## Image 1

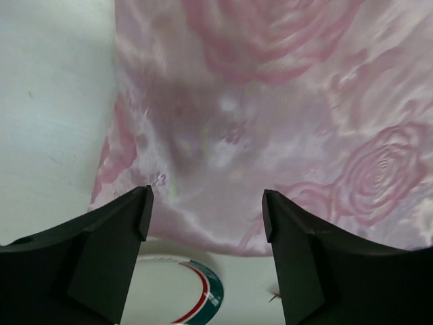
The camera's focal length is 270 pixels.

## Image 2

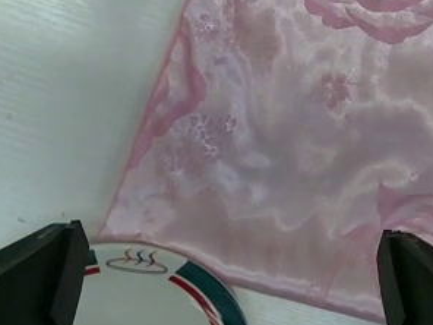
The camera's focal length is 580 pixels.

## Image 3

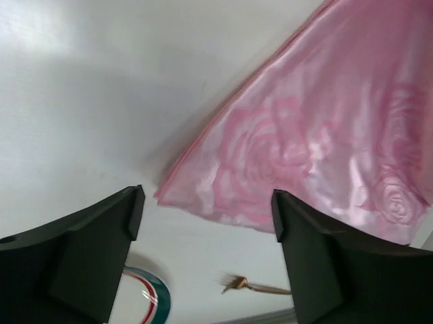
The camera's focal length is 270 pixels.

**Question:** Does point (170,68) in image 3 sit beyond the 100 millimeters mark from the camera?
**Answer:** Yes.

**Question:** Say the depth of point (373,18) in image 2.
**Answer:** The z-distance from the camera to point (373,18) in image 2 is 380 millimeters.

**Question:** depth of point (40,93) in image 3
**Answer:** Point (40,93) in image 3 has a depth from the camera of 212 millimeters.

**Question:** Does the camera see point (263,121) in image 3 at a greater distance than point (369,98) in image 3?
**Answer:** No.

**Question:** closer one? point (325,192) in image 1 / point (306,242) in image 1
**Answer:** Weighing point (325,192) in image 1 against point (306,242) in image 1 for camera distance, the nearer is point (306,242) in image 1.

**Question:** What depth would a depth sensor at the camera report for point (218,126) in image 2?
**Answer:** In camera coordinates, point (218,126) in image 2 has a depth of 383 millimeters.

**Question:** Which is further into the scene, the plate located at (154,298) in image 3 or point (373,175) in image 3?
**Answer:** Depth comparison of the plate located at (154,298) in image 3 and point (373,175) in image 3: the farther is point (373,175) in image 3.

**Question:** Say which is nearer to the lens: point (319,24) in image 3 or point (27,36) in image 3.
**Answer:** Between point (319,24) in image 3 and point (27,36) in image 3, the one more in the foreground is point (27,36) in image 3.

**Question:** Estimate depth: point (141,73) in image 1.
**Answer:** The camera depth at point (141,73) in image 1 is 206 millimeters.

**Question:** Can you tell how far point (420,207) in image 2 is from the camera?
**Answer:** Point (420,207) in image 2 lies at roughly 424 millimeters from the camera.

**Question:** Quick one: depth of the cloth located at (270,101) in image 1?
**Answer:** In camera coordinates, the cloth located at (270,101) in image 1 has a depth of 241 millimeters.

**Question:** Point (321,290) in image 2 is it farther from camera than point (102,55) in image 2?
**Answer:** Yes.

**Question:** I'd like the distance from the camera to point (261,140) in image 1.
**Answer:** The camera depth at point (261,140) in image 1 is 261 millimeters.

